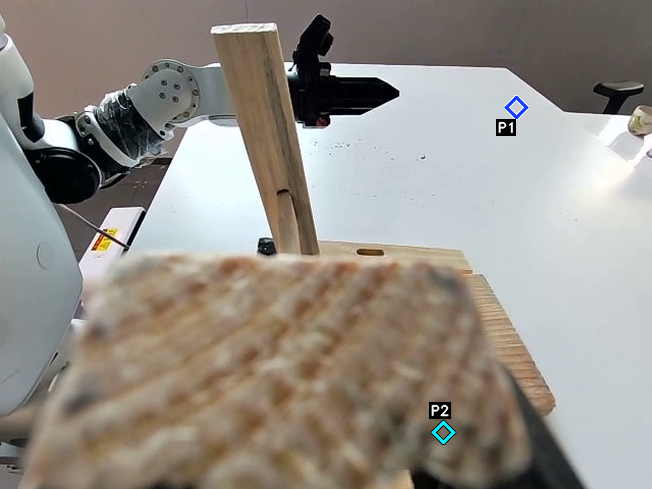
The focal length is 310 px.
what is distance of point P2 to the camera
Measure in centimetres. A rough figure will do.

5

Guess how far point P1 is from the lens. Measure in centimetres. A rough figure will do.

66

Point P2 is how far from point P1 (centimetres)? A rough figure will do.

82

